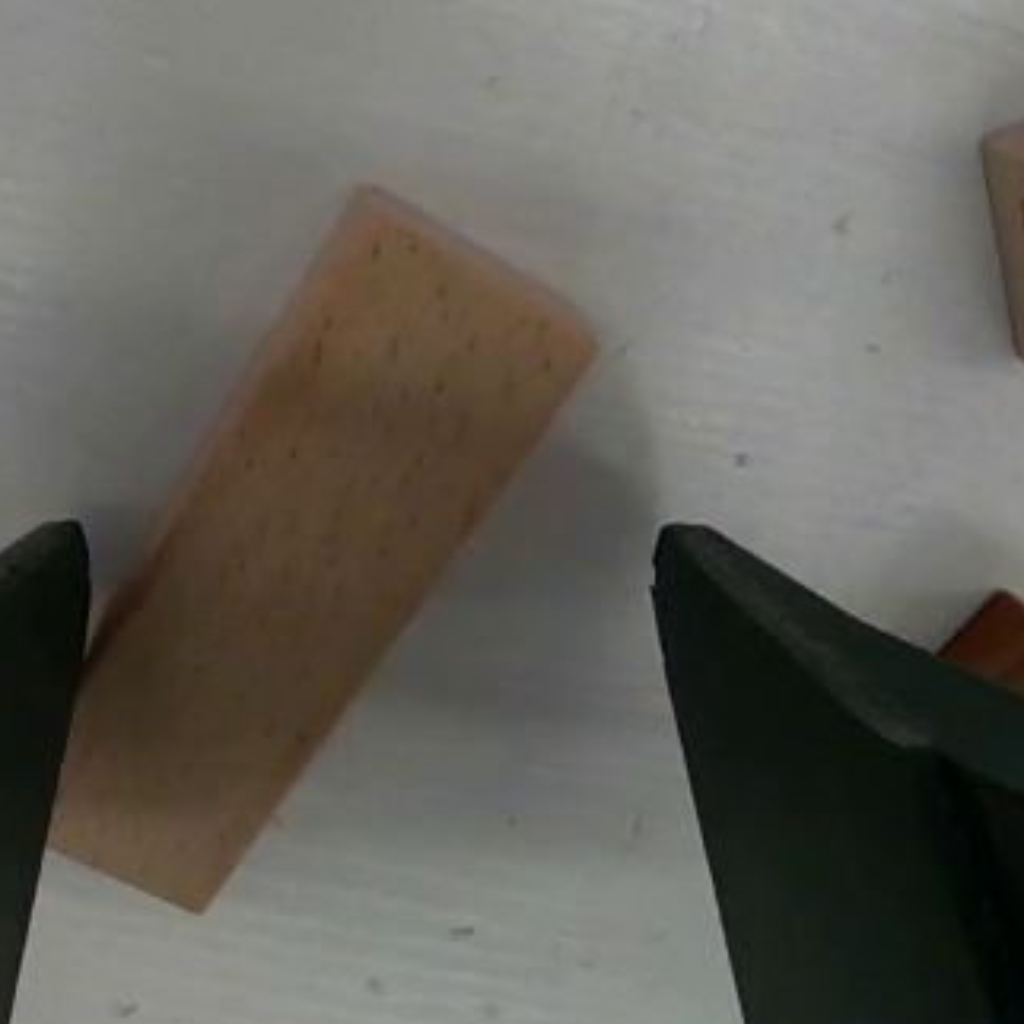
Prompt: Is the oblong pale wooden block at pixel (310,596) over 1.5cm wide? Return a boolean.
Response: True

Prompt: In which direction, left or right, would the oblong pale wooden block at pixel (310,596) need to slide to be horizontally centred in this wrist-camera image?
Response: right

